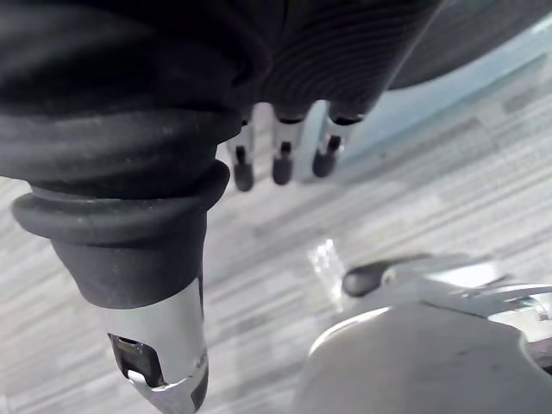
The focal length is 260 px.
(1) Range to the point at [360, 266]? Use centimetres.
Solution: 51.9 centimetres.
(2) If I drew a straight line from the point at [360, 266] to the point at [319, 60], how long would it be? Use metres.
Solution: 0.508 metres.
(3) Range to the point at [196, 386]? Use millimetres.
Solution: 87 millimetres.
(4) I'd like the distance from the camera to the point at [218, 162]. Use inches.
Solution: 2.5 inches.
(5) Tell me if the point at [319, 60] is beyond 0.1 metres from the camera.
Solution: Nope.
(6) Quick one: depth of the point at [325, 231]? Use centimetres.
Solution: 55.0 centimetres.
